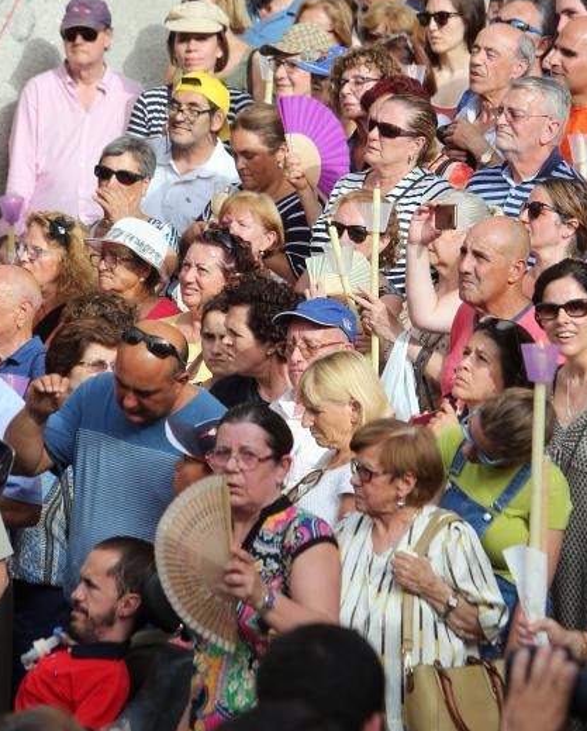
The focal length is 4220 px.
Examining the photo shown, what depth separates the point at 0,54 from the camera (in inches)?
877

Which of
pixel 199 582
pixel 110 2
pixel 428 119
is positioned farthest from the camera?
pixel 110 2

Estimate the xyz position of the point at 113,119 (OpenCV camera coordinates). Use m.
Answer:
(-0.90, -1.23, 21.11)

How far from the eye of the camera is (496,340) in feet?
42.0

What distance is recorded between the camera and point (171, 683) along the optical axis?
40.4 feet

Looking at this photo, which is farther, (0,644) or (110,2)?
(110,2)

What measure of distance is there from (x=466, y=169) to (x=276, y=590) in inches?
268

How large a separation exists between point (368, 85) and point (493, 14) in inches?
108

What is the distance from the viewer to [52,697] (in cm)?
1227

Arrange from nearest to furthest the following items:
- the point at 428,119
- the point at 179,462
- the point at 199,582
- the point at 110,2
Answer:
the point at 199,582 → the point at 179,462 → the point at 428,119 → the point at 110,2

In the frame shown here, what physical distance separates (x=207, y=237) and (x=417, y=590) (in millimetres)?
5154

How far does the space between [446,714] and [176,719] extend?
53.7 inches

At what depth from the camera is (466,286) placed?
1382 centimetres

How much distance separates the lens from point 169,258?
1706 centimetres

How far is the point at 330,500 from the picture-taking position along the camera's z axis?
1266 cm

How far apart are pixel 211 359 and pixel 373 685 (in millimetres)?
6592

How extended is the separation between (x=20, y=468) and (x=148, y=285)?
295 centimetres

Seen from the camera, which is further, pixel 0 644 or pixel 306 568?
pixel 0 644

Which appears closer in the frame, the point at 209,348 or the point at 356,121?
the point at 209,348

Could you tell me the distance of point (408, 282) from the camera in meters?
14.8

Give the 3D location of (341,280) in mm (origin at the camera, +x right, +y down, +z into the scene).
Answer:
(174, -308, 15389)

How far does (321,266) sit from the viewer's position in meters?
15.7

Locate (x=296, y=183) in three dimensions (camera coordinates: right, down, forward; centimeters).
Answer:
(1, -78, 1804)
